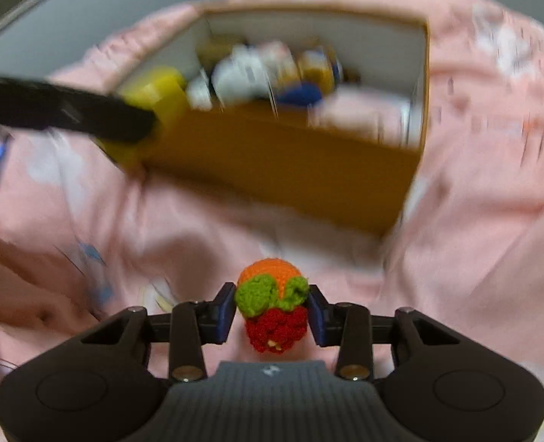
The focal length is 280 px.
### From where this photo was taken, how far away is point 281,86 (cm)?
Estimated at 27.1 centimeters.

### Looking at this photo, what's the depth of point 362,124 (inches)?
Approximately 8.8 inches.

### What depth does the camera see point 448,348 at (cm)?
Around 5.6 centimeters.

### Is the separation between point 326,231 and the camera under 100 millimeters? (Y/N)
N

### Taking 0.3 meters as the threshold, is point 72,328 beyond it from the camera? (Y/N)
N

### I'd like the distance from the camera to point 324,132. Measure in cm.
Depth: 15.9 centimeters.

